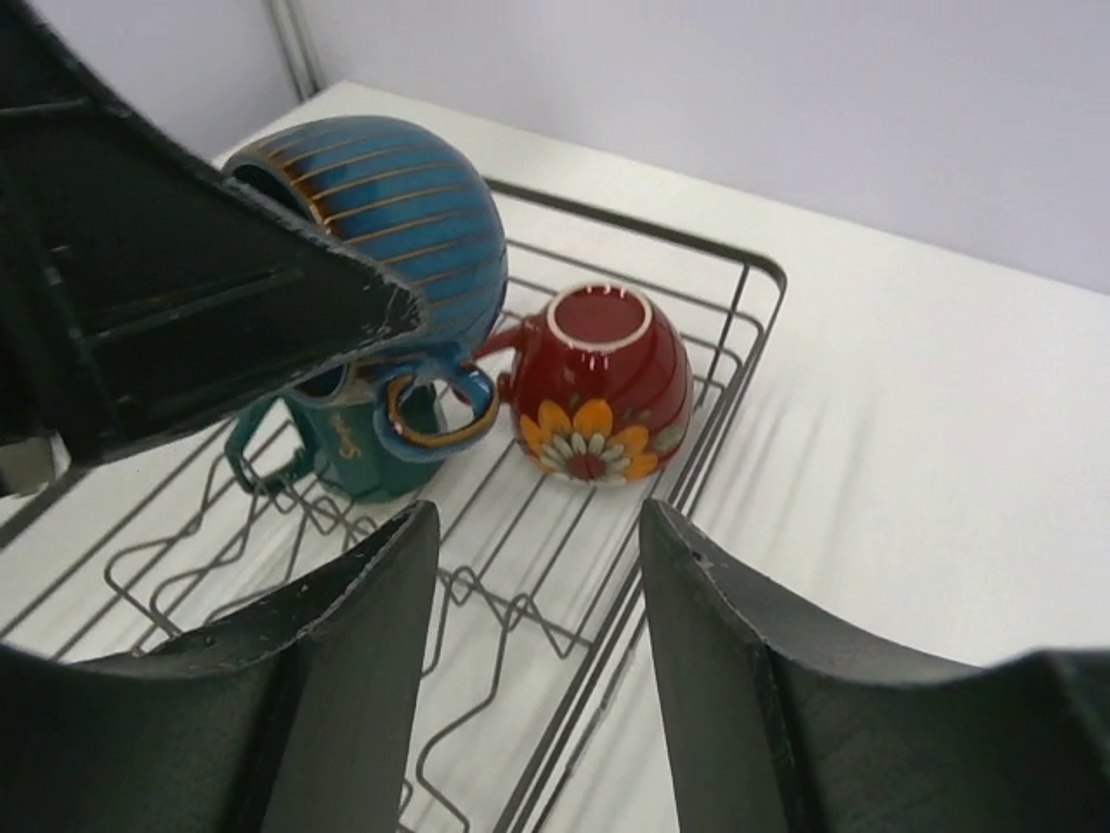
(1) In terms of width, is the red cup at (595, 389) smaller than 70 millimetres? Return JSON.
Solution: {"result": false}
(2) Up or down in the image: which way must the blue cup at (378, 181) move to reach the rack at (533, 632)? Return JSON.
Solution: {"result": "down"}
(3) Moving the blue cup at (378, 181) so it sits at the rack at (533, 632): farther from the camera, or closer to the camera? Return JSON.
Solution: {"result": "farther"}
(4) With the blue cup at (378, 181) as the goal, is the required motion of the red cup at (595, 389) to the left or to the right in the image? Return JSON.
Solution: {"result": "left"}
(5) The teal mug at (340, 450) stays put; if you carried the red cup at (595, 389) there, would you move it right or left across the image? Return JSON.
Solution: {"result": "left"}
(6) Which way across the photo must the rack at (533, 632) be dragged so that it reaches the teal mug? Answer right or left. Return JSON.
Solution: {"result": "left"}
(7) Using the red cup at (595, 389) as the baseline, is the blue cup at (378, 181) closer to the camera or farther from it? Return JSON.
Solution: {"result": "closer"}
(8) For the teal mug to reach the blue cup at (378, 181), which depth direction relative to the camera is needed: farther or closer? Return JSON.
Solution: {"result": "closer"}
